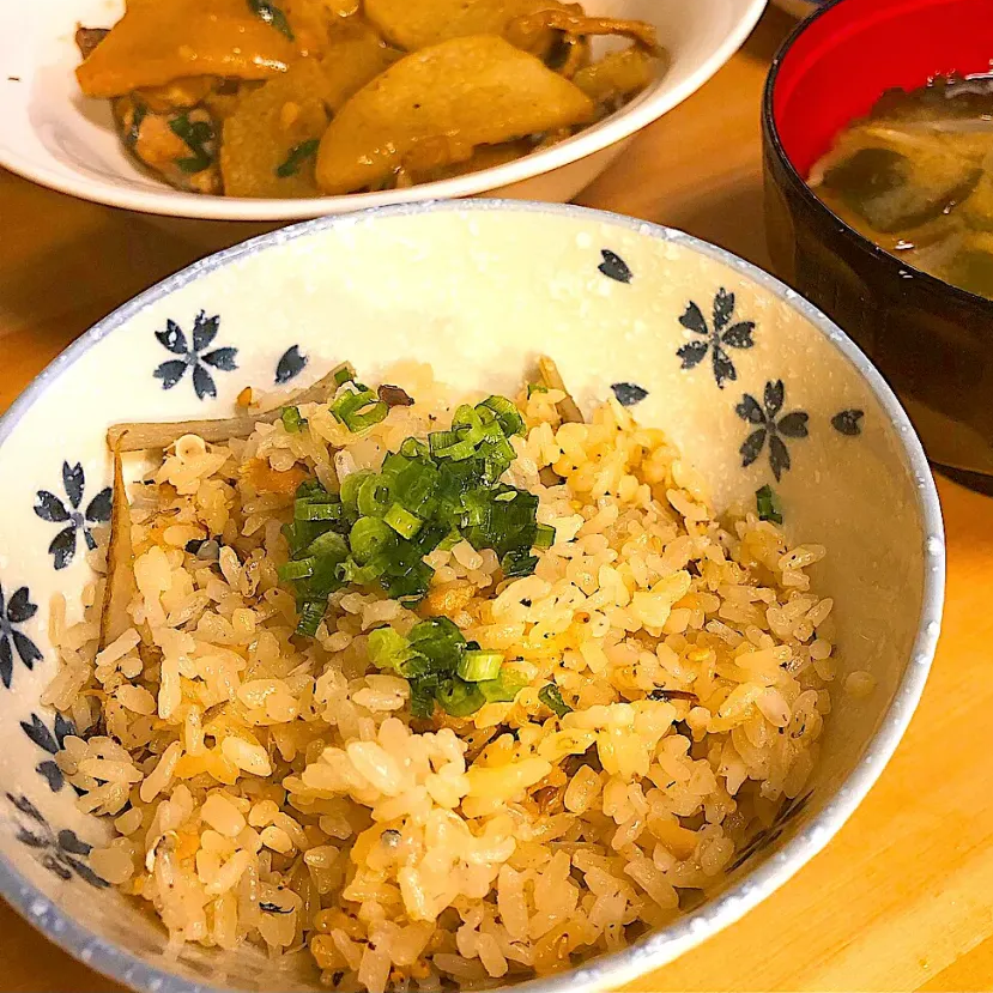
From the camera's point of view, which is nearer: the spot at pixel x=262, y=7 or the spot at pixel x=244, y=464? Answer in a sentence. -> The spot at pixel x=262, y=7 and the spot at pixel x=244, y=464 differ in depth, and the closer of them is the spot at pixel x=244, y=464.
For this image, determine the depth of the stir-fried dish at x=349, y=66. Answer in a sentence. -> The stir-fried dish at x=349, y=66 lies at roughly 37.8 centimetres from the camera.
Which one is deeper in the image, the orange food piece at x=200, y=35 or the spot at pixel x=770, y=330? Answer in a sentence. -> Between the spot at pixel x=770, y=330 and the orange food piece at x=200, y=35, the greater distance from the camera belongs to the orange food piece at x=200, y=35.
